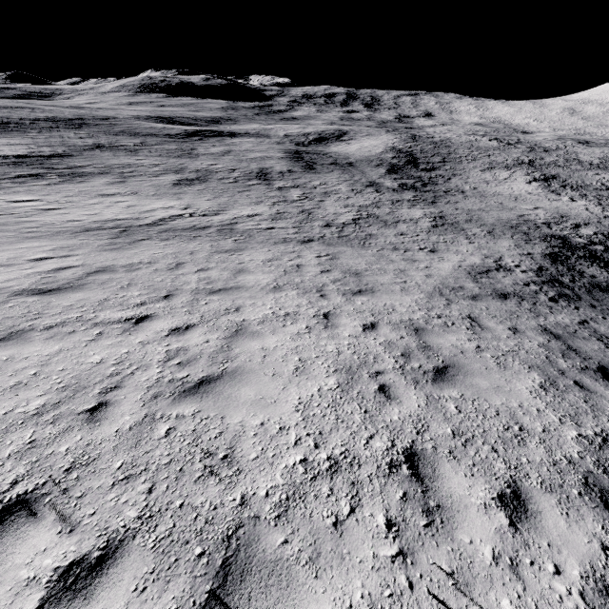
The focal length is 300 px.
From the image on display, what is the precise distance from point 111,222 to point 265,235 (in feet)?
25.5

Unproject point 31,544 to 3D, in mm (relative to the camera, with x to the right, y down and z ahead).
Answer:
(-2329, 2053, 2602)

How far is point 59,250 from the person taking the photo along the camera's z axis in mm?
10805

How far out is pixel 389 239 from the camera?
16953mm

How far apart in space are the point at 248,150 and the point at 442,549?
47.4 meters

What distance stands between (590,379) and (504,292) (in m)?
5.75

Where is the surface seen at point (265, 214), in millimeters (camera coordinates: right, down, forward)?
(-2515, -5726, 19391)

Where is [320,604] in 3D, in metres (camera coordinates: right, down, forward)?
(0.12, 2.31, 2.34)

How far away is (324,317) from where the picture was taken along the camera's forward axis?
24.0 ft

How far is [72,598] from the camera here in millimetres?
2305

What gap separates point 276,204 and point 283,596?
22353 mm

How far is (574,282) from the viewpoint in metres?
14.6

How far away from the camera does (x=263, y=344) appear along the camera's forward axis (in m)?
5.89

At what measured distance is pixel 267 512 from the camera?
9.73 feet

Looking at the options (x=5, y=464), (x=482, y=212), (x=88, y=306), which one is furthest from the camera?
(x=482, y=212)

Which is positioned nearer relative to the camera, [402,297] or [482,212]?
[402,297]

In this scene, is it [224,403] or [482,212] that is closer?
[224,403]

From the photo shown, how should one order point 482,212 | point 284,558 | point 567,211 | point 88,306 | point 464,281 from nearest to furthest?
1. point 284,558
2. point 88,306
3. point 464,281
4. point 482,212
5. point 567,211

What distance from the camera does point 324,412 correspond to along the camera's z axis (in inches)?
168

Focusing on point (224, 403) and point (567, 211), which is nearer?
point (224, 403)

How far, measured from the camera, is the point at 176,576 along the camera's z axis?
246cm

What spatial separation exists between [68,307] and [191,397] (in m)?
4.61

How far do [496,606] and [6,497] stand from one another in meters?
4.47
